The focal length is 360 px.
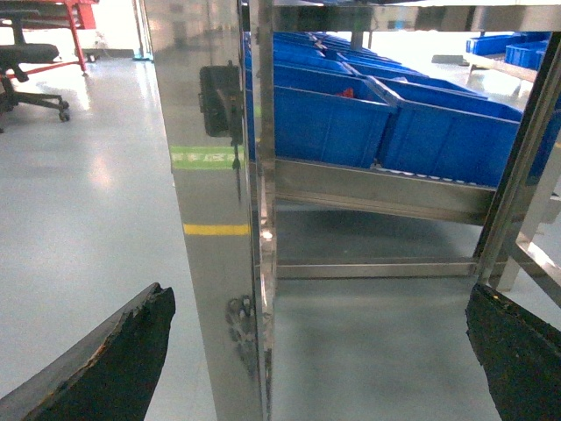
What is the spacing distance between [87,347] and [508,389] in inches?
3.79

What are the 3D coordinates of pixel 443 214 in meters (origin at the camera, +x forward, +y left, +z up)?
(0.905, -0.404, 0.009)

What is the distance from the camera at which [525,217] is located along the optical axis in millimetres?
767

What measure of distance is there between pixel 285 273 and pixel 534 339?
86.7 centimetres

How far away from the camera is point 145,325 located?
0.085 metres

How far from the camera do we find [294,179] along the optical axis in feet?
2.775

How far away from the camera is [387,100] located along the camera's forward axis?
0.861 meters

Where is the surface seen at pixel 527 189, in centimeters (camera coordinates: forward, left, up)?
(75.3, -51.8, 6.0)

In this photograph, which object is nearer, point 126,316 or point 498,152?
point 126,316

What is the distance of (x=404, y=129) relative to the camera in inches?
33.25

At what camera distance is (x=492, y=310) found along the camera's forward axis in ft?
0.290

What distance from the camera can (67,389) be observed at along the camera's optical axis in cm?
6.2

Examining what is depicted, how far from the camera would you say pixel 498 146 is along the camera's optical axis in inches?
34.64

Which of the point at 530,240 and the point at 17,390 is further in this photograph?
the point at 530,240

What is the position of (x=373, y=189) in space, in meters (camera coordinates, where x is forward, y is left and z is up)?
(0.864, -0.213, 0.068)

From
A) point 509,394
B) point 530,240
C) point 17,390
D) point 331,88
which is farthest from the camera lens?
point 331,88

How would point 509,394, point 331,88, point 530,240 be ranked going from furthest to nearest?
point 331,88 > point 530,240 > point 509,394

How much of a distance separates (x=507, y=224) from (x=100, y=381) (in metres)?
0.926

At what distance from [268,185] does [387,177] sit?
30.0cm

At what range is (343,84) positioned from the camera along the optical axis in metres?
1.082

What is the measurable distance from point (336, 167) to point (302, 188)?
3.70 inches

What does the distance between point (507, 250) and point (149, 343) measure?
2.993 ft
